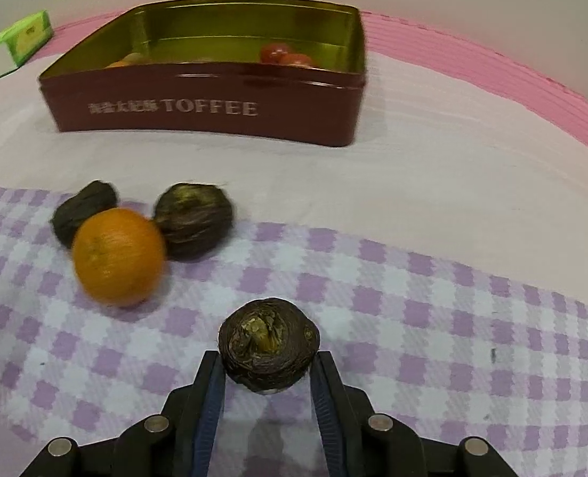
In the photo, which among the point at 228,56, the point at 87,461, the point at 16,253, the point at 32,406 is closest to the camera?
the point at 87,461

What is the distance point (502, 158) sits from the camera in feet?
0.726

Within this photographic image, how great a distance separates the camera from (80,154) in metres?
0.190

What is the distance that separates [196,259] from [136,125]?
121mm

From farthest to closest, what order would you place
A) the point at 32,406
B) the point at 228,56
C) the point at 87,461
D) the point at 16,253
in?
the point at 228,56 > the point at 16,253 > the point at 32,406 > the point at 87,461

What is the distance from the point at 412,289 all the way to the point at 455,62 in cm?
32.8

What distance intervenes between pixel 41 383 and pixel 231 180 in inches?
5.69

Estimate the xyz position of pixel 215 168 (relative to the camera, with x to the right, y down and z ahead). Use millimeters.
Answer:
(-45, -41, 184)

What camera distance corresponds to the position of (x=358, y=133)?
212 millimetres

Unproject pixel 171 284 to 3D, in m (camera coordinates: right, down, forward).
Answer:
(-0.055, 0.020, 0.141)

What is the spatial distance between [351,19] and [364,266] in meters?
0.255

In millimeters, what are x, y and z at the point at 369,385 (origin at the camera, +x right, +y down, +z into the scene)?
(32, 59, 122)

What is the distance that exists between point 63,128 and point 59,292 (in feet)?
0.495

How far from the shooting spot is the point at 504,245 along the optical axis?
0.170m

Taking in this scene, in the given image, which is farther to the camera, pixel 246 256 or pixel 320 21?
pixel 320 21

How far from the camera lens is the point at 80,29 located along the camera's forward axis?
0.375 m

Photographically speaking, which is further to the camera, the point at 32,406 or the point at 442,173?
the point at 442,173

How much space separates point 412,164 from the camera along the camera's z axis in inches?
7.86

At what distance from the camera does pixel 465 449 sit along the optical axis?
0.199 feet

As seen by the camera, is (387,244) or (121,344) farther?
(387,244)

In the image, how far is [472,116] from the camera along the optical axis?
9.84 inches

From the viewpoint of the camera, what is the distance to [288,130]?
19.5 centimetres

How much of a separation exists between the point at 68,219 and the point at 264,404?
0.394 ft
